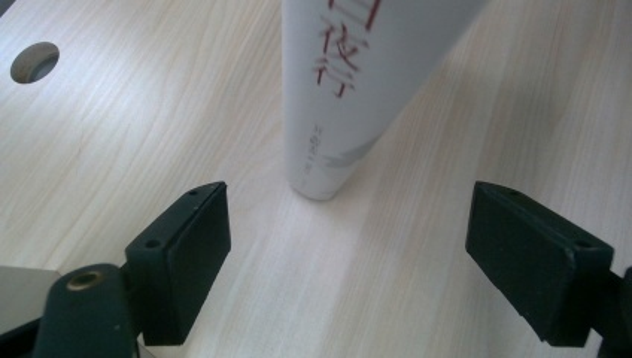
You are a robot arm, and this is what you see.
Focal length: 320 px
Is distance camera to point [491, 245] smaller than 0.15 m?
yes
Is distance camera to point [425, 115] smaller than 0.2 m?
no
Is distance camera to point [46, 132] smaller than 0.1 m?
no
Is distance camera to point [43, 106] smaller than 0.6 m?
yes
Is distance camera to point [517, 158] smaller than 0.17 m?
no
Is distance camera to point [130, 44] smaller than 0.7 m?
yes
